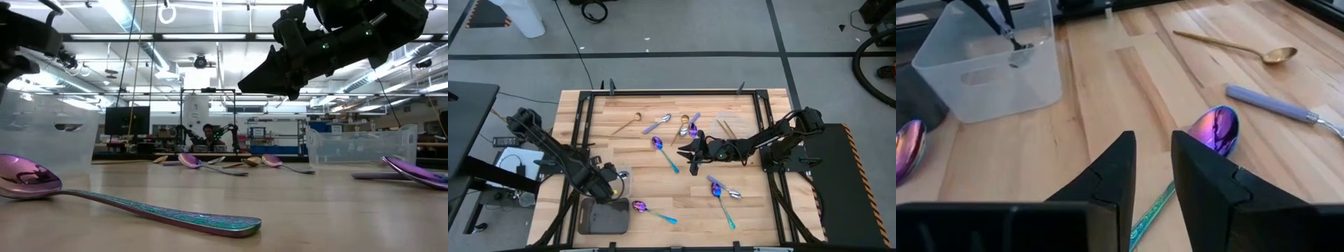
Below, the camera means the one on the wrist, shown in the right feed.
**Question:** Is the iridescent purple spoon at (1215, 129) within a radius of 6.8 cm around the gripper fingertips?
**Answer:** No.

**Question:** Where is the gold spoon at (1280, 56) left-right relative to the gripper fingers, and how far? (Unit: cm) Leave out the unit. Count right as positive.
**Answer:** +18.4

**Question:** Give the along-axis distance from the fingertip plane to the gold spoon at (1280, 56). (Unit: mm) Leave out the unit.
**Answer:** 275

